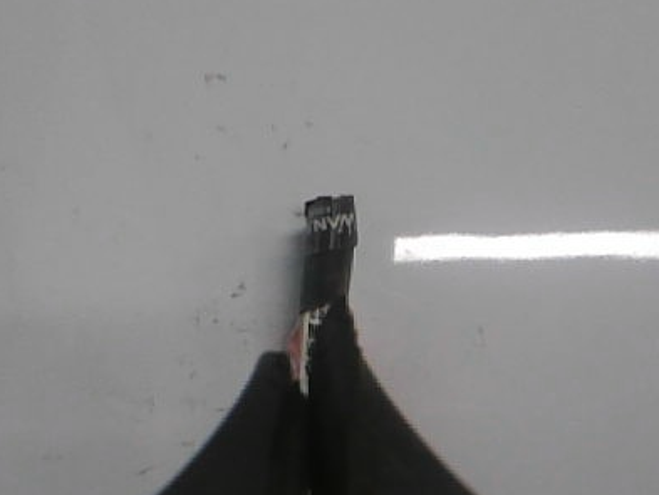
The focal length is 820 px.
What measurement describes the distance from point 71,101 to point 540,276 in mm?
214

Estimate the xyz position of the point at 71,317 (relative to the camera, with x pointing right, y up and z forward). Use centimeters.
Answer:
(-11.0, -3.0, 35.0)

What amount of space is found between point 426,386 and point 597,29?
0.168 m

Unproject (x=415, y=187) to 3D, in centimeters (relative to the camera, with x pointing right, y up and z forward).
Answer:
(3.6, 2.6, 34.9)

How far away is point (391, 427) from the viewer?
97mm

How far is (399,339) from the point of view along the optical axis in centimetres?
34.7

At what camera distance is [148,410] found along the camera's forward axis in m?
0.347

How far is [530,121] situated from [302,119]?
0.097 metres

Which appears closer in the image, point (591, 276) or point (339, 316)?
point (339, 316)

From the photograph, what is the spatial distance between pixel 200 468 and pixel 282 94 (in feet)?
0.912

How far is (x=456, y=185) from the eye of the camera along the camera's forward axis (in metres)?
0.349

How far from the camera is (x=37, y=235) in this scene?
1.153 feet

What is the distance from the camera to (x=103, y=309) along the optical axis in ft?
1.147

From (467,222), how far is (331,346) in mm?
243

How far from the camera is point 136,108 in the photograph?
0.353m

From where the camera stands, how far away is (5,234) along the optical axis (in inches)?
13.85

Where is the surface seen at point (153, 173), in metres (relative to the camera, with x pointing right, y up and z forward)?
(-0.076, 0.032, 0.352)

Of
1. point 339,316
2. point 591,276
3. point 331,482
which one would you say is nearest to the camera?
point 331,482

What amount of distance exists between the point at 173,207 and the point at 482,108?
13.9 cm

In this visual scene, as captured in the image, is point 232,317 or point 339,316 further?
point 232,317

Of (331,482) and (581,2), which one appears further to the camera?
(581,2)

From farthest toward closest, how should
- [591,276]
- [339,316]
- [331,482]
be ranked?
[591,276] → [339,316] → [331,482]

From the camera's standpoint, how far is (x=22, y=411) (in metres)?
0.348
